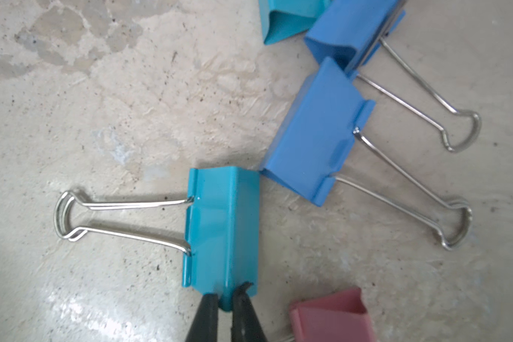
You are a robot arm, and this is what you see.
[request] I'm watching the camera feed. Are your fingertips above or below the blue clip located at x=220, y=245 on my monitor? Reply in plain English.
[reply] The fingertips appear below the blue clip located at x=220, y=245 in the camera image.
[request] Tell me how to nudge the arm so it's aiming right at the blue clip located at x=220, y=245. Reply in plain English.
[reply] Aligning the claw with the blue clip located at x=220, y=245 in the tool frame takes 0.3 centimeters left and 1.4 centimeters up.
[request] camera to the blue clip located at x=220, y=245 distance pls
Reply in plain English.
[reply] The picture puts the blue clip located at x=220, y=245 at a depth of 10.4 centimeters.
